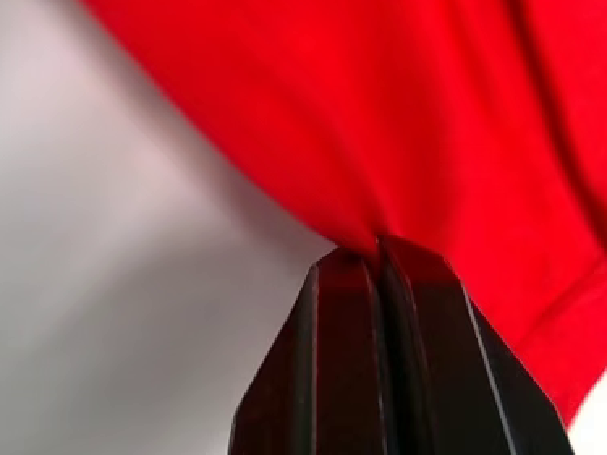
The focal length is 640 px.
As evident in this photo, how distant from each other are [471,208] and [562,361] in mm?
48

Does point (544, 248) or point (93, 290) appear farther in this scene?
point (544, 248)

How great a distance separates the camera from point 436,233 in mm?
111

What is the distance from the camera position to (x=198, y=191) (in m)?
0.095

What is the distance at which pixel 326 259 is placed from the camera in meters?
0.082

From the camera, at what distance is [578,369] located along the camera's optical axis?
0.463 feet

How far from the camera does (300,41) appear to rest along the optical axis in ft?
0.308

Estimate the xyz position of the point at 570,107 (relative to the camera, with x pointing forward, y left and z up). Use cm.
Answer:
(13.6, -5.9, 2.6)

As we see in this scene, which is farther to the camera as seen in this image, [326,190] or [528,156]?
[528,156]

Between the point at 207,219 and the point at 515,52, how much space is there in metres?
0.076

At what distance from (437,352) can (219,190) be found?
4.5 cm

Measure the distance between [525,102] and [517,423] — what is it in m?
0.087

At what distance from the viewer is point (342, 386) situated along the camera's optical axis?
6.2cm

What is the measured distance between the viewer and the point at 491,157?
0.404ft

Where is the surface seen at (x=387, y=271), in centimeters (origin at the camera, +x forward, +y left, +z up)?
(7.9, -1.0, -0.5)

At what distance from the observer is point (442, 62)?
11.1 cm

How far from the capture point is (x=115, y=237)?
0.298 ft

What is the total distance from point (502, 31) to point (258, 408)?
96 mm

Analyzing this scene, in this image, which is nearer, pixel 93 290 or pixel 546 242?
pixel 93 290

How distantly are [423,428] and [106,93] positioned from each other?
0.201 feet

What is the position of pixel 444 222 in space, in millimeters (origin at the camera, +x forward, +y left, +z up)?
(113, -25, 1)
